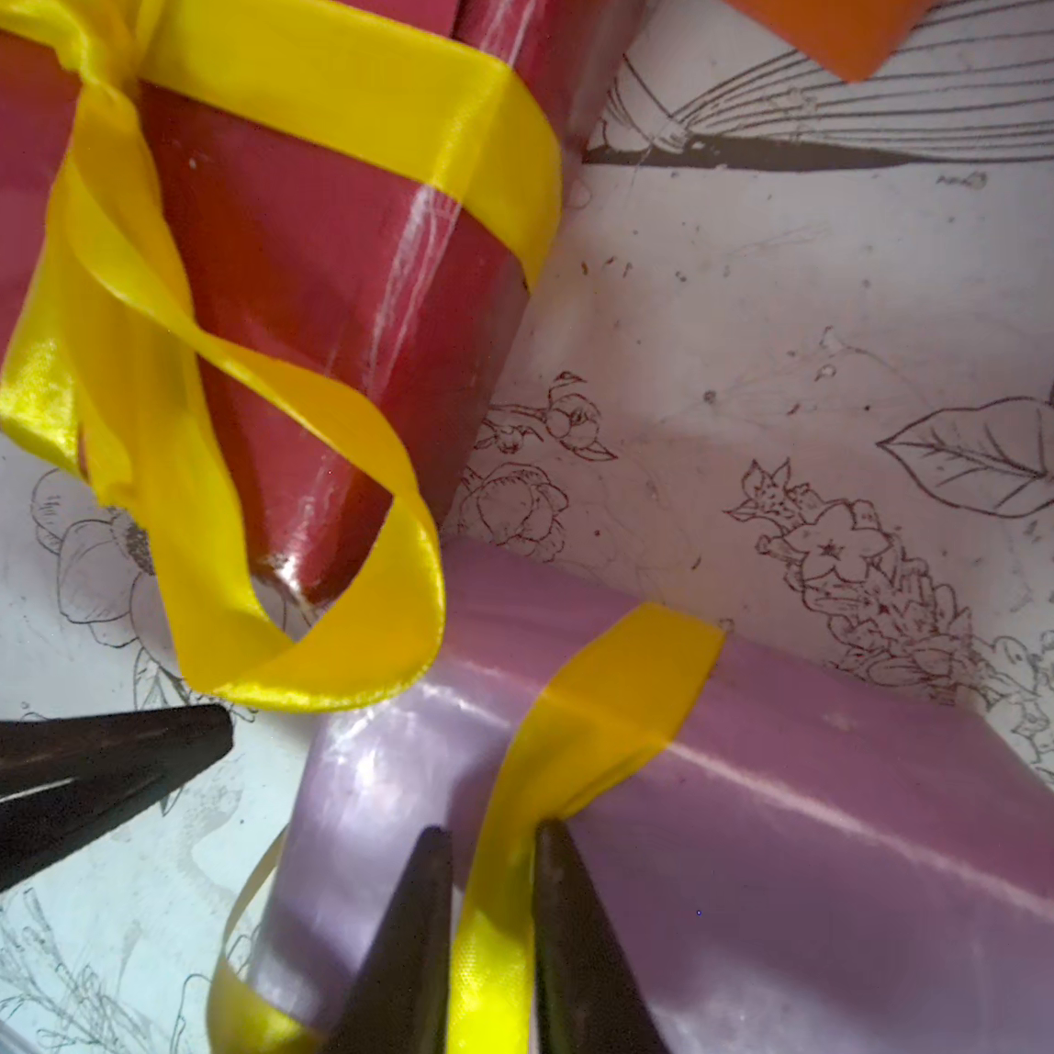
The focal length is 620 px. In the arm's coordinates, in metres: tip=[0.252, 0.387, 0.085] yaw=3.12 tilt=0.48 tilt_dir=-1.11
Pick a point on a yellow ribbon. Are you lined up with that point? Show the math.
Yellow ribbon: pixel (588, 726)
Spot straight below the gripper: (493, 863)
Offset right in the picture ≈ 0.014 m
Offset up in the picture ≈ 0.021 m
Picture right, in the arm's axes = (cos(yaw), sin(yaw)) = (cos(3.12), sin(3.12)) = (-1.000, 0.022)
Picture up, in the arm's axes = (-sin(yaw), cos(yaw)) = (-0.022, -1.000)
Move = offset right × picture right + offset up × picture up = 0.014 × (-1.000, 0.022) + 0.021 × (-0.022, -1.000) = (-0.014, -0.021) m
Goal = tip + move = (0.252, 0.387) + (-0.014, -0.021) = (0.238, 0.366) m
Distance to move = √((-0.014)² + (-0.021)²) = 0.025 m
Lined up (within 0.02 m)? 0.025 ≥ 0.02, so no
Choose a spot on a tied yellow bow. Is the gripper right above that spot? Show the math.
Tied yellow bow: pixel (159, 370)
Spot straight below the gripper: (493, 863)
Offset right in the picture ≈ -0.050 m
Offset up in the picture ≈ 0.070 m
Picture right, in the arm's axes = (cos(yaw), sin(yaw)) = (cos(3.12), sin(3.12)) = (-1.000, 0.022)
Picture up, in the arm's axes = (-sin(yaw), cos(yaw)) = (-0.022, -1.000)
Move = offset right × picture right + offset up × picture up = -0.050 × (-1.000, 0.022) + 0.070 × (-0.022, -1.000) = (0.048, -0.071) m
Goal = tip + move = (0.252, 0.387) + (0.048, -0.071) = (0.300, 0.316) m
Distance to move = √(0.048² + (-0.071)²) = 0.086 m
Lined up (within 0.02 m)? 0.086 ≥ 0.02, so no
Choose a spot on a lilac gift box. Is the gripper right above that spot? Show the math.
Lilac gift box: pixel (815, 830)
Spot straight below the gripper: (493, 863)
Offset right in the picture ≈ 0.046 m
Offset up in the picture ≈ 0.010 m
Picture right, in the arm's axes = (cos(yaw), sin(yaw)) = (cos(3.12), sin(3.12)) = (-1.000, 0.022)
Picture up, in the arm's axes = (-sin(yaw), cos(yaw)) = (-0.022, -1.000)
Move = offset right × picture right + offset up × picture up = 0.046 × (-1.000, 0.022) + 0.010 × (-0.022, -1.000) = (-0.046, -0.009) m
Goal = tip + move = (0.252, 0.387) + (-0.046, -0.009) = (0.206, 0.378) m
Distance to move = √((-0.046)² + (-0.009)²) = 0.047 m
Lined up (within 0.02 m)? 0.047 ≥ 0.02, so no
